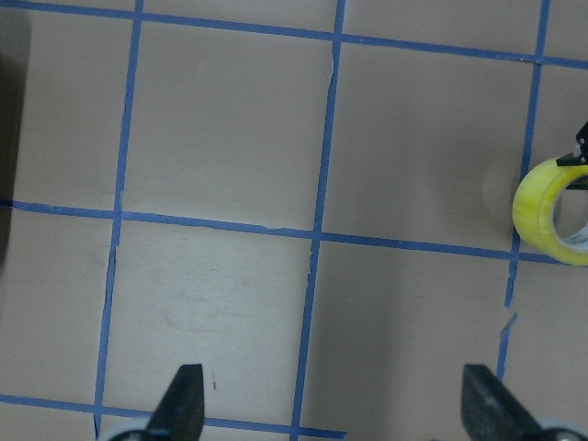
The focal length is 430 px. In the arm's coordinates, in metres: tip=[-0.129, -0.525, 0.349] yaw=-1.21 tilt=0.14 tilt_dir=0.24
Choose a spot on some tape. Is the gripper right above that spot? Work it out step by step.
Tape: pixel (539, 190)
Spot straight below the gripper: (304, 278)
Offset right in the image ≈ 0.244 m
Offset up in the image ≈ 0.093 m
Image right, in the arm's axes = (cos(yaw), sin(yaw)) = (cos(-1.21), sin(-1.21)) = (0.353, -0.936)
Image up, in the arm's axes = (-sin(yaw), cos(yaw)) = (0.936, 0.353)
Move = offset right × image right + offset up × image up = 0.244 × (0.353, -0.936) + 0.093 × (0.936, 0.353) = (0.173, -0.196) m
New position = tip + move = (-0.129, -0.525) + (0.173, -0.196) = (0.044, -0.721) m
Length of the move = √(0.173² + (-0.196)²) = 0.261 m
Lined up (within 0.02 m)? 0.261 ≥ 0.02, so no
